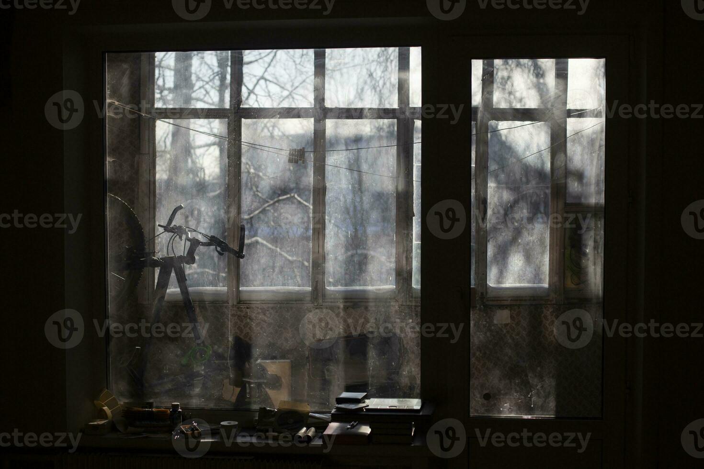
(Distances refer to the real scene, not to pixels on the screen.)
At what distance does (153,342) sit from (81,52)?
1.34 m

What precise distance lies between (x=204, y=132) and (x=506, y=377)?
1.69m

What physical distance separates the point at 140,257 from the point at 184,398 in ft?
2.18

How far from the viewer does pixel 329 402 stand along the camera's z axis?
7.47 ft

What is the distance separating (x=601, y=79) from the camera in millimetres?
2164

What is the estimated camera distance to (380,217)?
2248 millimetres

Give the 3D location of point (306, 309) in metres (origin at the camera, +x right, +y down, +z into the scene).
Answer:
(-0.20, 0.33, 2.27)

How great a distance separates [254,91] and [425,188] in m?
0.86

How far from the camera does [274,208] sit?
227cm

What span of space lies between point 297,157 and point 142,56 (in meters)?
0.85

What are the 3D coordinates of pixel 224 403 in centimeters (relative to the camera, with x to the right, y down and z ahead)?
(-57, 75, 231)

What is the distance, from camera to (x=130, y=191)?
234cm

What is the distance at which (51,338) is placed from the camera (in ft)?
7.20

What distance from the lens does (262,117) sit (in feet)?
7.45

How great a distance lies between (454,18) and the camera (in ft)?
6.99

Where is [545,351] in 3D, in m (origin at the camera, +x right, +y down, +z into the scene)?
(0.81, 0.50, 2.19)

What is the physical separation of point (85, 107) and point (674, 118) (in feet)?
8.17

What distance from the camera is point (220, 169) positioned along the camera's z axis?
7.52 feet
